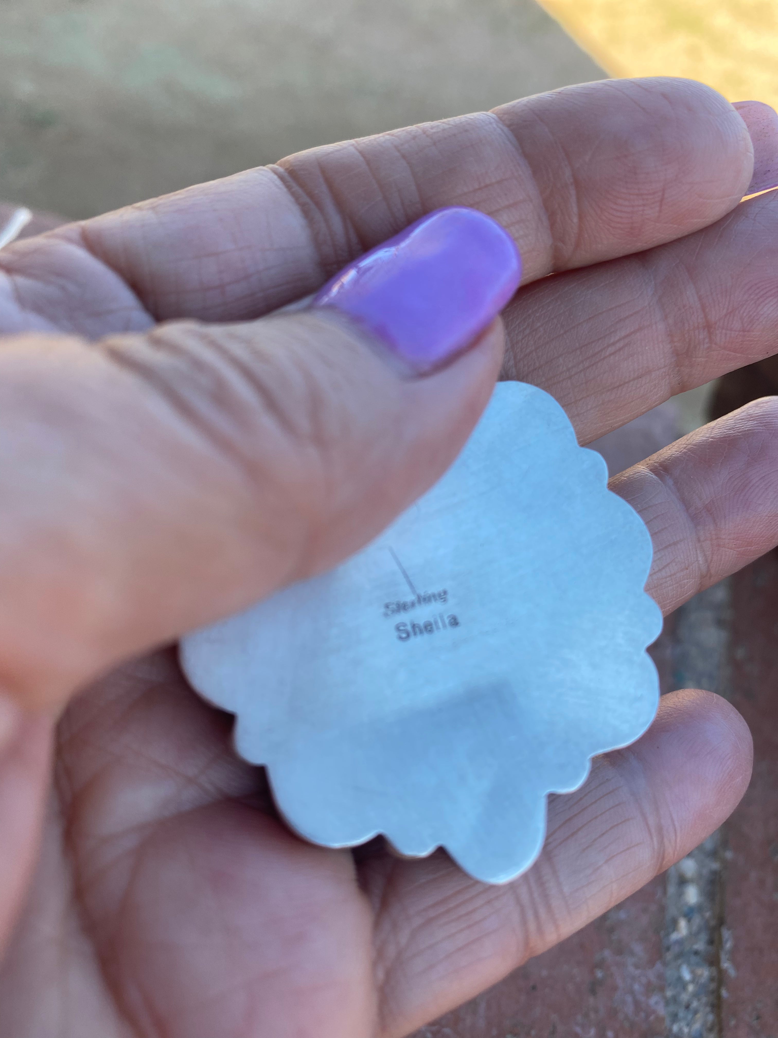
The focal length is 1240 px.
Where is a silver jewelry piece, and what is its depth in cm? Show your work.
Location: (451, 656)
Endpoints: (285, 814), (617, 498)
Span in pixels = sqrt((617 - 285)^2 + (814 - 498)^2) = 458 px
Real span ≈ 4.2 cm
Depth = focal length * real span / span in pixels = 1240 * 4.2 / 458 = 11.4 cm
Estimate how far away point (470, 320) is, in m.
0.102
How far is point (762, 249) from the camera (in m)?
0.134
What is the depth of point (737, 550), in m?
0.139
